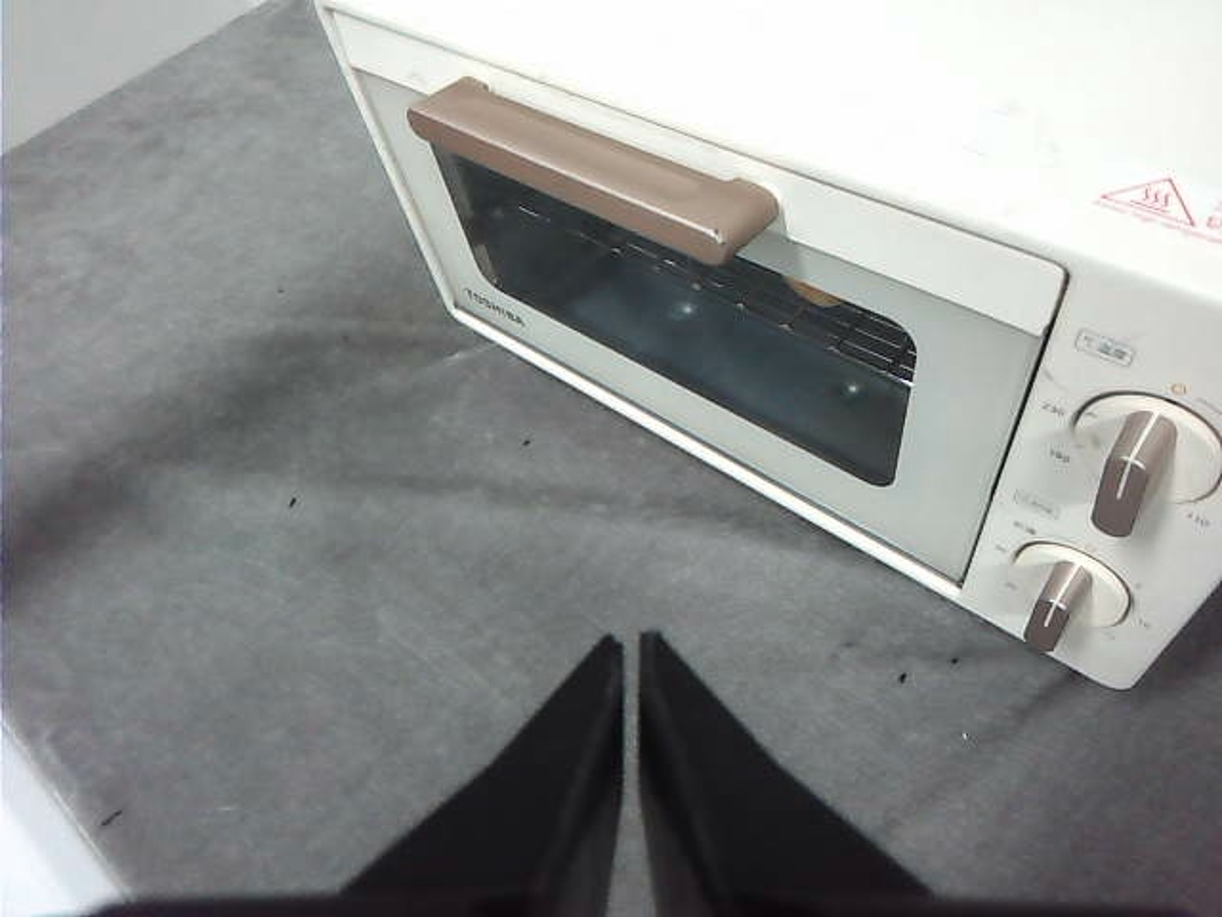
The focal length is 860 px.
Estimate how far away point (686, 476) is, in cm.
42.9
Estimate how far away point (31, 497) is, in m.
0.481
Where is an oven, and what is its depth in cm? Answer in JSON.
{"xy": [802, 230], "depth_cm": 25.3}
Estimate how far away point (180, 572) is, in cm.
43.6
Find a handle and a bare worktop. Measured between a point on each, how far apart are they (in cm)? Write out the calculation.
Handle: pixel (594, 170), depth ≈ 26.8 cm
Bare worktop: pixel (289, 480), depth ≈ 46.2 cm
Offset across the image ≈ 19.9 cm
Depth offset = 46.2 - 26.8 = 19.4 cm
Total distance = sqrt(offset across the image^2 + depth offset^2) = sqrt(19.9^2 + 19.4^2) = 27.8 cm
